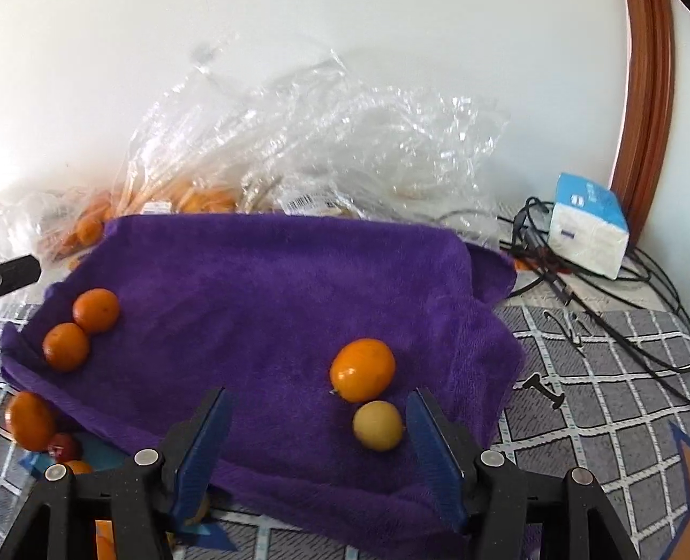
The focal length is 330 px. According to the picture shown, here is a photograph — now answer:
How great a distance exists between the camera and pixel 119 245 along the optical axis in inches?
10.80

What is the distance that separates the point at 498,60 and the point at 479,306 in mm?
327

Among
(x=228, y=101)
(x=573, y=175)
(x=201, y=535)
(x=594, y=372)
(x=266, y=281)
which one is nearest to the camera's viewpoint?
(x=201, y=535)

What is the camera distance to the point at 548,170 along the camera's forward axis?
0.378 m

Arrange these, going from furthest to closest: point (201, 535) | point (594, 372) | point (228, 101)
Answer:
point (228, 101) → point (594, 372) → point (201, 535)

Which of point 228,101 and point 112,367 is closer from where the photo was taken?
point 112,367

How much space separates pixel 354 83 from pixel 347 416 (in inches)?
12.72

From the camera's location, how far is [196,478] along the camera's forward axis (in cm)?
6.6

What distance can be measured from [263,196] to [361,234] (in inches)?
4.30

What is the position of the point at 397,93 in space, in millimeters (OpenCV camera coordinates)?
(54, -181, 281)

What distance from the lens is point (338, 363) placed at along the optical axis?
170mm

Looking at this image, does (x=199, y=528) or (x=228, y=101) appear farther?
(x=228, y=101)

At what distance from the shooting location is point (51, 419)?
5.38 inches

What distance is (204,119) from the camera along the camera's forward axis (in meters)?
0.320

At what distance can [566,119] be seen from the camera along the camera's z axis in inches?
13.10

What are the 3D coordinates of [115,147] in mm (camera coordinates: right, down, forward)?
(-326, -203, 367)

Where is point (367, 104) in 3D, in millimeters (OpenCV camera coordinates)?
(24, -171, 289)

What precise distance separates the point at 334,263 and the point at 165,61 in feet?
1.134

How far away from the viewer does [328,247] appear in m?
0.269

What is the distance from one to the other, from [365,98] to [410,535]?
13.40 inches

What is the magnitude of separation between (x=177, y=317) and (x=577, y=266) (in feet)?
1.226

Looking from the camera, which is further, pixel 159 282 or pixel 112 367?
pixel 159 282

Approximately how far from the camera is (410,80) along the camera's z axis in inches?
12.96
